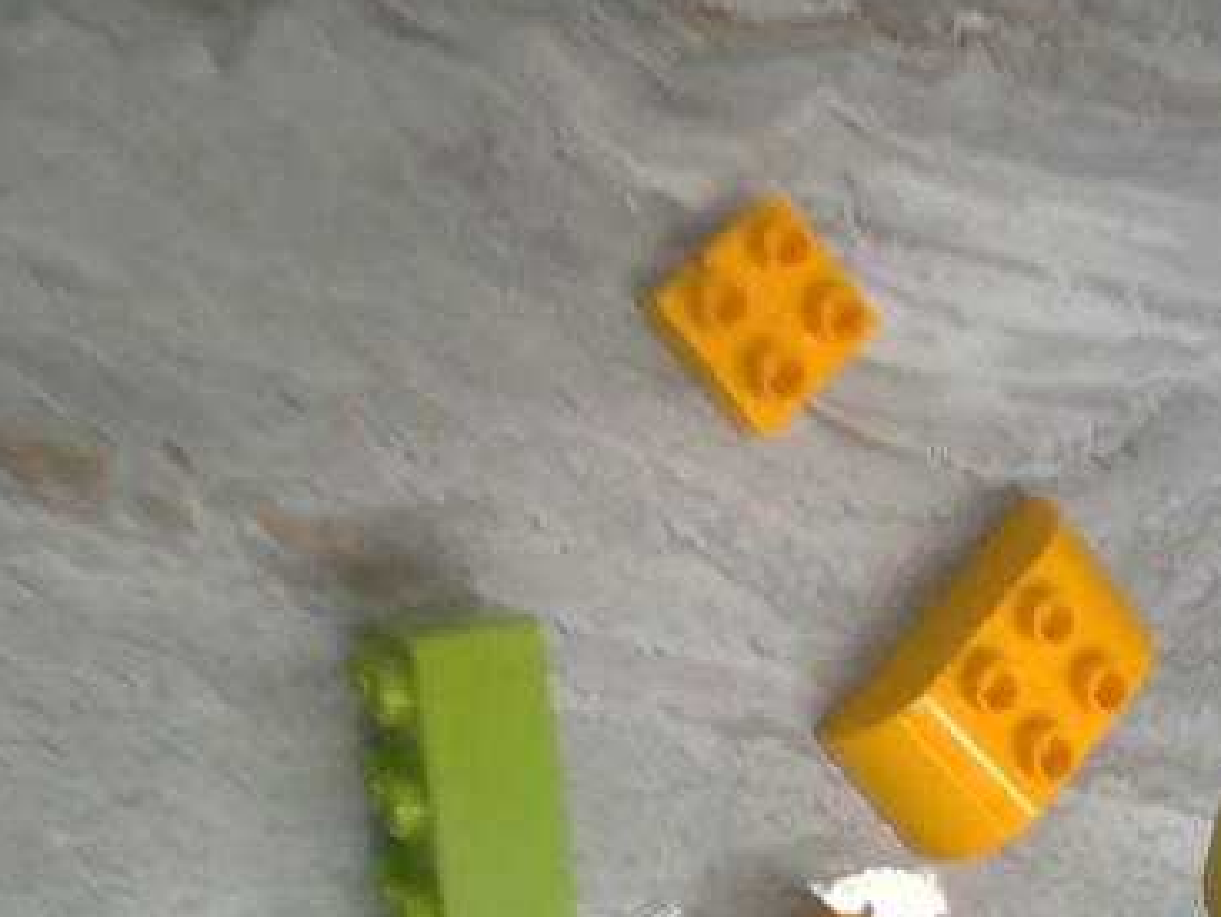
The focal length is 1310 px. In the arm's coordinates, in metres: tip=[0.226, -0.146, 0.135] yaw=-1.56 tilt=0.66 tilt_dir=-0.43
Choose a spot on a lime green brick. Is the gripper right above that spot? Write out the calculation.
Lime green brick: pixel (468, 841)
Where the gripper would land: (312, 667)
Gap right in the picture ≈ 0.018 m
Gap up in the picture ≈ -0.021 m
Picture right, in the arm's axes = (cos(yaw), sin(yaw)) = (cos(-1.56), sin(-1.56)) = (0.011, -1.000)
Picture up, in the arm's axes = (-sin(yaw), cos(yaw)) = (1.000, 0.011)
Move = gap right · picture right + gap up · picture up = 0.018 · (0.011, -1.000) + (-0.021) · (1.000, 0.011) = (-0.021, -0.018) m
Goal = tip + move = (0.226, -0.146) + (-0.021, -0.018) = (0.205, -0.164) m
Length of the move = √((-0.021)² + (-0.018)²) = 0.028 m
Lined up (within 0.02 m)? 0.028 ≥ 0.02, so no
